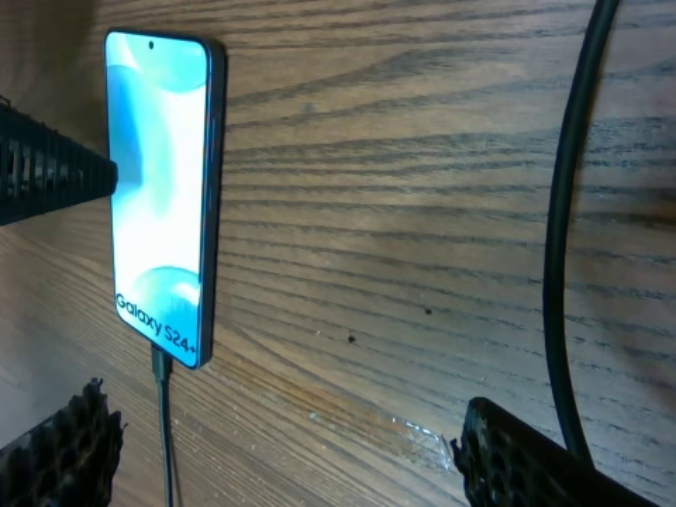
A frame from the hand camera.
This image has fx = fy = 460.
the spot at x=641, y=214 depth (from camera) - 12 cm.
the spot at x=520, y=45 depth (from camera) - 13 cm.
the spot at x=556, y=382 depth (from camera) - 14 cm.
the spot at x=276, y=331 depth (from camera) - 20 cm.
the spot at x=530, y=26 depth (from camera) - 12 cm.
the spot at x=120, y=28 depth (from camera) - 20 cm.
